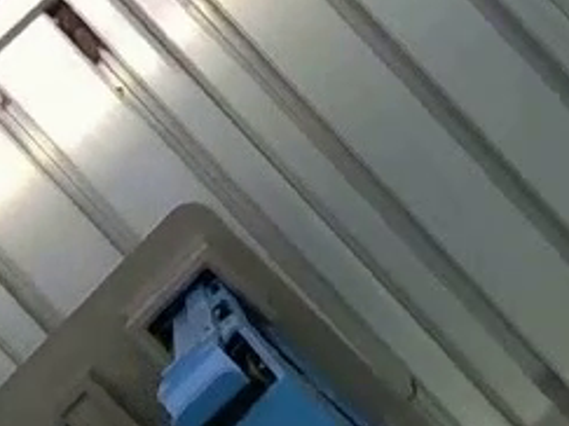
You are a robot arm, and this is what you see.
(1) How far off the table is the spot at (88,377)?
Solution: 2cm
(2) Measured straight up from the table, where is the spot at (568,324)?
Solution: 0cm
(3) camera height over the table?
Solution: 35cm
